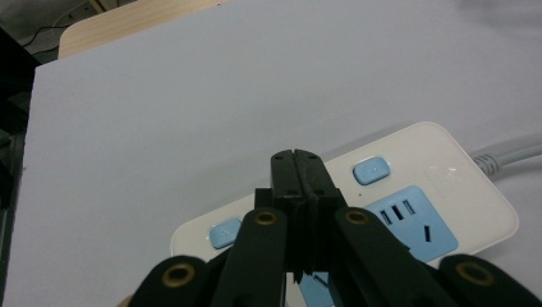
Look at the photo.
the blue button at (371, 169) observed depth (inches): 5.8
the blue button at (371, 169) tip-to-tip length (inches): 0.7
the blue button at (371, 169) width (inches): 0.5
